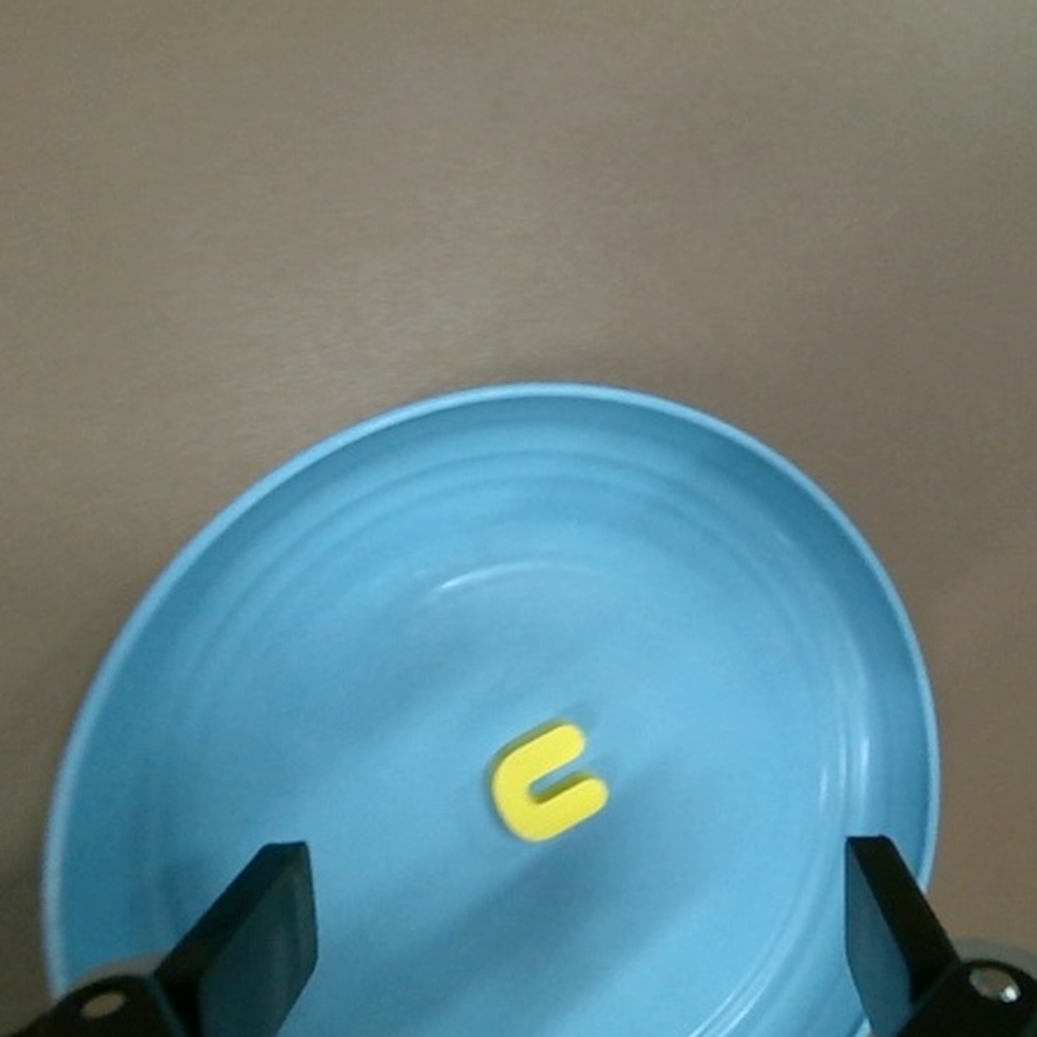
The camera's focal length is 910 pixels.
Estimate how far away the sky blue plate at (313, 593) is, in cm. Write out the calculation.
Actual size ≈ 18.9 cm
Opposite edges: (73, 731), (935, 731)
Apparent size = 935 − 73 = 862 px
Depth = focal length × actual size ÷ apparent size = 910 × 18.9 ÷ 862 = 20.0 cm
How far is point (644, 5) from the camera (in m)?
0.23
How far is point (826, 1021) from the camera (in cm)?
22.6
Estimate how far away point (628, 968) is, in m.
0.22
